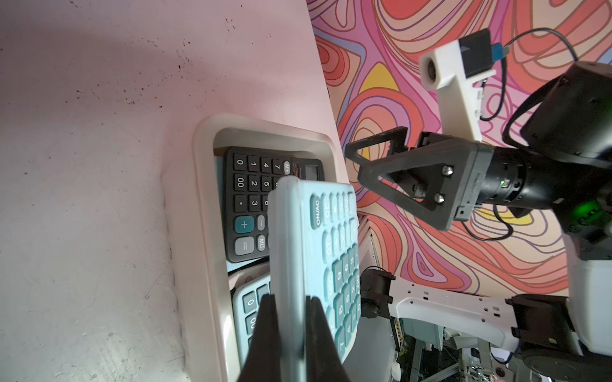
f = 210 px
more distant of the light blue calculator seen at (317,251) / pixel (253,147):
pixel (253,147)
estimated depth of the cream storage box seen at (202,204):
160 mm
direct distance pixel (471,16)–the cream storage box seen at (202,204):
659 mm
